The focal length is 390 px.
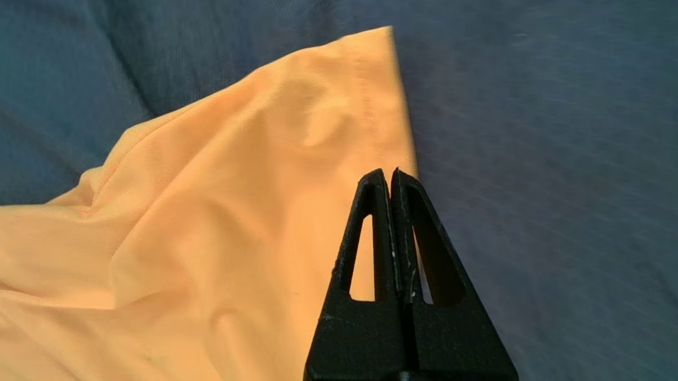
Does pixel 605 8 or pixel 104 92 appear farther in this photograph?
pixel 104 92

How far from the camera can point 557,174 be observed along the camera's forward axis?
16.0cm

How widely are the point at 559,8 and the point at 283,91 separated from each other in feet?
0.385

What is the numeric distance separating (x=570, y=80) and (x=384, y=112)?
7.7 cm

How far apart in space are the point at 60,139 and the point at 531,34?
0.860ft

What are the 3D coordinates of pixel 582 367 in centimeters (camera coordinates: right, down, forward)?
(11.2, 8.1, 17.1)

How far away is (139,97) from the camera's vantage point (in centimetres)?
21.0

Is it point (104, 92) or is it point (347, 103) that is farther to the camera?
point (104, 92)

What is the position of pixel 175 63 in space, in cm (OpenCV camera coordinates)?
(-8.5, -6.7, 20.6)

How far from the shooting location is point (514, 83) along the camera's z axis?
16.1 cm

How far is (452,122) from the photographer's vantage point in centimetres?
17.0

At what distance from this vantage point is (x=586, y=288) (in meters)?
0.164

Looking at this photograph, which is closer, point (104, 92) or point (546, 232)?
point (546, 232)

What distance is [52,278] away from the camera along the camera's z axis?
0.215m

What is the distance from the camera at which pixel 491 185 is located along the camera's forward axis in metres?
0.169

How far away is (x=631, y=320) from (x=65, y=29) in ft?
1.085

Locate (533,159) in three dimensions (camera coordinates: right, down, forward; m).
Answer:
(0.083, -0.013, 0.162)

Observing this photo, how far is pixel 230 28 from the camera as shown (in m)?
0.197

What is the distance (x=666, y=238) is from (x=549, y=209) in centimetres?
4.6

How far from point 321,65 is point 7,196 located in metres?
0.244

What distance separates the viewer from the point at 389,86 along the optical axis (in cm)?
16.0
